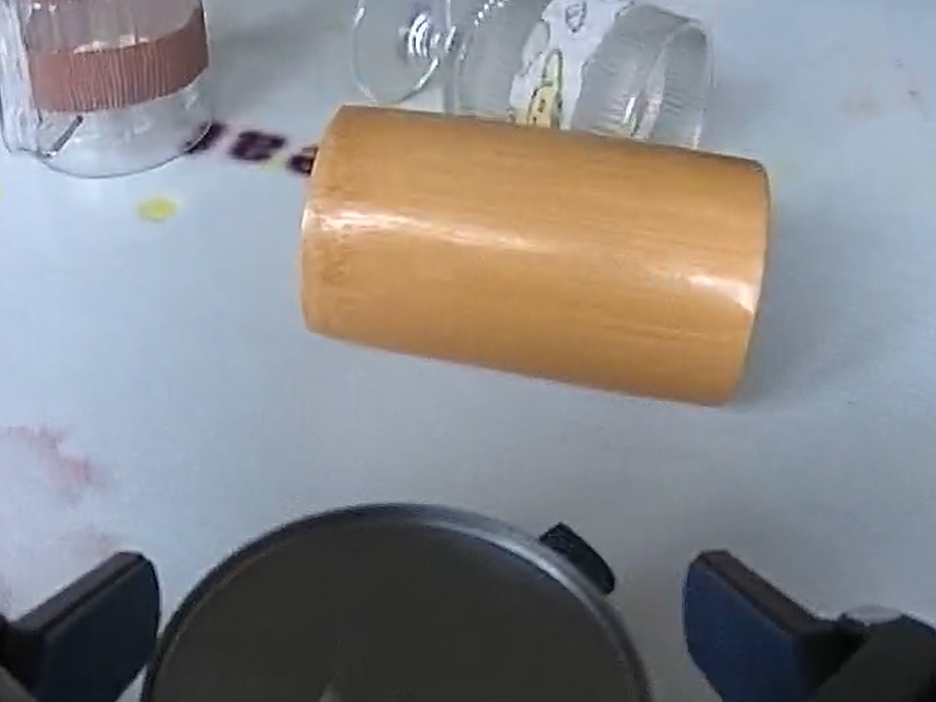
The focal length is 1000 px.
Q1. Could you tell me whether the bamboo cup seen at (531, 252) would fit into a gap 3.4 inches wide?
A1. Yes.

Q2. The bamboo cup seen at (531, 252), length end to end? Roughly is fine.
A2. Estimated 5 inches.

